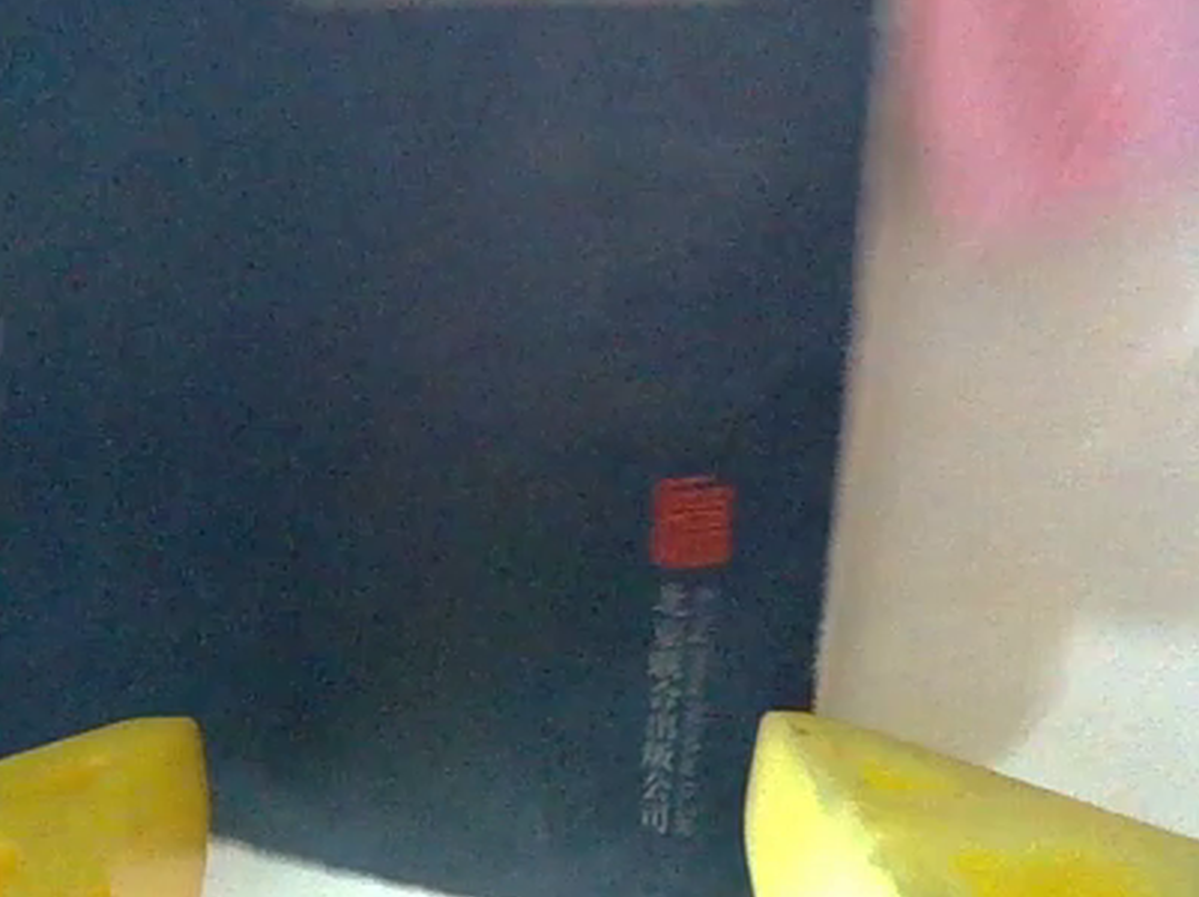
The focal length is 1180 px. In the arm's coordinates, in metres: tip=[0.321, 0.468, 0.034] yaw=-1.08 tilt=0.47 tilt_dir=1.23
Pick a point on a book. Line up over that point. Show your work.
Book: at (231, 240)
Going straight down, the gripper lands at: (510, 737)
Gap right in the image ≈ -0.025 m
Gap up in the image ≈ 0.043 m
Image right, in the arm's axes = (cos(yaw), sin(yaw)) = (cos(-1.08), sin(-1.08)) = (0.471, -0.882)
Image up, in the arm's axes = (-sin(yaw), cos(yaw)) = (0.882, 0.471)
Move = gap right * image right + gap up * image up = -0.025 * (0.471, -0.882) + 0.043 * (0.882, 0.471) = (0.026, 0.042) m
Goal = tip + move = (0.321, 0.468) + (0.026, 0.042) = (0.347, 0.510) m
Distance to move = sqrt(0.026^2 + 0.042^2) = 0.049 m
Lined up before moving (within 0.02 m)? 0.049 >= 0.02, so no
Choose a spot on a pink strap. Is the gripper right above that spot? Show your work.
Pink strap: at (1188, 1)
Going straight down, the gripper lands at: (510, 737)
Gap right in the image ≈ 0.048 m
Gap up in the image ≈ 0.060 m
Image right, in the arm's axes = (cos(yaw), sin(yaw)) = (cos(-1.08), sin(-1.08)) = (0.471, -0.882)
Image up, in the arm's axes = (-sin(yaw), cos(yaw)) = (0.882, 0.471)
Move = gap right * image right + gap up * image up = 0.048 * (0.471, -0.882) + 0.060 * (0.882, 0.471) = (0.076, -0.014) m
Goal = tip + move = (0.321, 0.468) + (0.076, -0.014) = (0.397, 0.454) m
Distance to move = sqrt(0.076^2 + (-0.014)^2) = 0.077 m
Lined up (within 0.02 m)? 0.077 >= 0.02, so no
